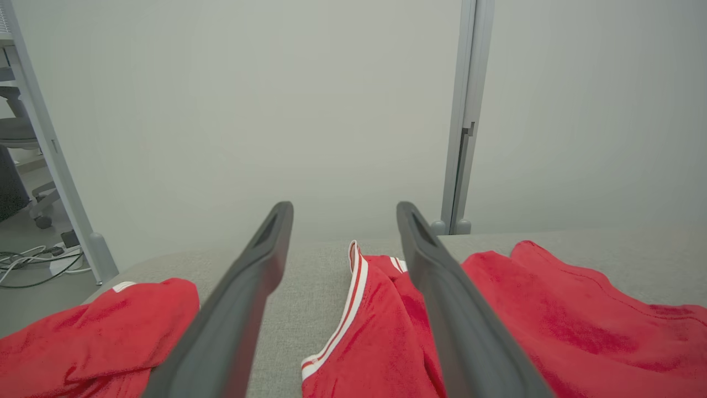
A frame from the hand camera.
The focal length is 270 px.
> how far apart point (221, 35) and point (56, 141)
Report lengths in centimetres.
51.5 centimetres
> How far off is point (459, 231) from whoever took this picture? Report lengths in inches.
29.3 inches
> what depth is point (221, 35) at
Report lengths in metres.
0.559 metres
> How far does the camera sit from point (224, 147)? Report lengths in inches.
25.6 inches
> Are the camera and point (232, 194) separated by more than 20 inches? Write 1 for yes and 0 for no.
1
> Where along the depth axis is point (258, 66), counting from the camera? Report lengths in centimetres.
58.3 centimetres
